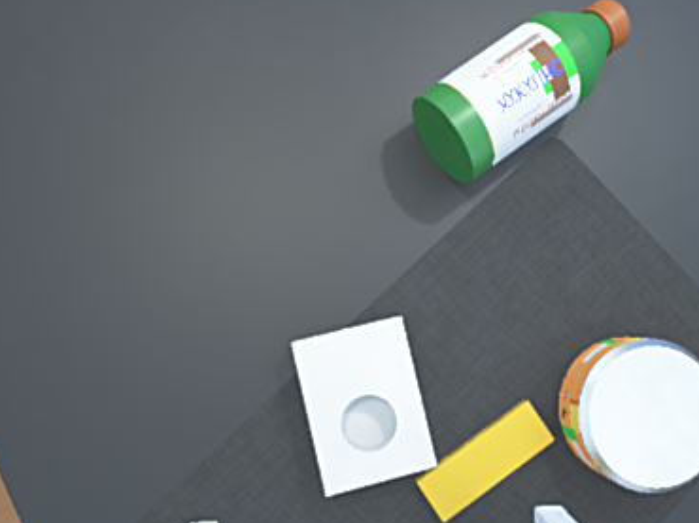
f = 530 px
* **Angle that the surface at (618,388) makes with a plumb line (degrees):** 90°
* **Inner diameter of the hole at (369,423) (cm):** 3.1 cm
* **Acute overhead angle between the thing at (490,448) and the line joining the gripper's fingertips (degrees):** 32°
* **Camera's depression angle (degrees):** 83°
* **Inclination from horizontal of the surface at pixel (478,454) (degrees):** 1°
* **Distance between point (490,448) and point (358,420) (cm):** 8.0 cm
